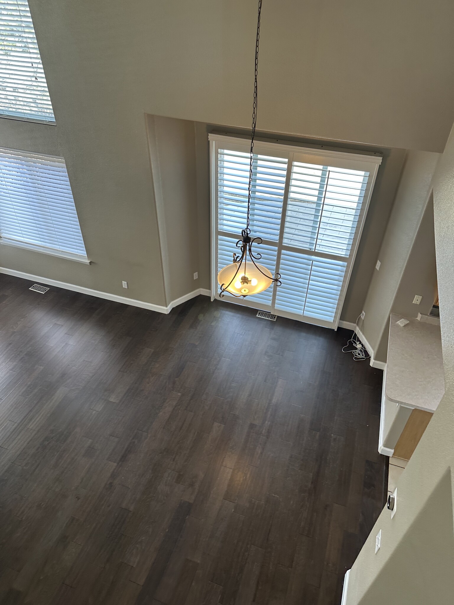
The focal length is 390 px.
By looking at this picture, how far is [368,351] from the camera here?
18.3 feet

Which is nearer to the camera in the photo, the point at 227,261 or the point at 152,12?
the point at 152,12

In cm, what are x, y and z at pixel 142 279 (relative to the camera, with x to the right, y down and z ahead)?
(-130, -36, 605)

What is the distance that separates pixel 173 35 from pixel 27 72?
2.23 metres

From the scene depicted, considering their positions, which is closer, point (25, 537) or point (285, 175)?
point (25, 537)

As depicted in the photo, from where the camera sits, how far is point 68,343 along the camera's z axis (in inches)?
227

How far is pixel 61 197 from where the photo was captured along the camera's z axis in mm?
5785

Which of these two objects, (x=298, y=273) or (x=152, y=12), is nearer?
(x=152, y=12)

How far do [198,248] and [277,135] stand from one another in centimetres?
215

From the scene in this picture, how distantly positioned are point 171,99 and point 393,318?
143 inches

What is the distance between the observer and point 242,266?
3.22m

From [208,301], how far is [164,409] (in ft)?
7.26

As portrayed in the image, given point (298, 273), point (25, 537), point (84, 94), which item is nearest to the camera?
point (25, 537)

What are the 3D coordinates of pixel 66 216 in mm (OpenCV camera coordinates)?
(-2437, -1316, 5957)

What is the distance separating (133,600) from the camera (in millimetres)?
3340

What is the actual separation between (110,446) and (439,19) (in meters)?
5.12

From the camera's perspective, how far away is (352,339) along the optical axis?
5859 millimetres

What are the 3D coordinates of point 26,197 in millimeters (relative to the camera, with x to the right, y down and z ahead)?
(-3112, -1635, 6070)

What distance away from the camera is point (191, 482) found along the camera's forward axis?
4.15 meters

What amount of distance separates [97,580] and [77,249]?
4.52m

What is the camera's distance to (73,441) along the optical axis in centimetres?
451

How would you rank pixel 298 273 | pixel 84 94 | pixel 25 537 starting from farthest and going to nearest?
1. pixel 298 273
2. pixel 84 94
3. pixel 25 537

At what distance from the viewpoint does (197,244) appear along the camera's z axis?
623 cm
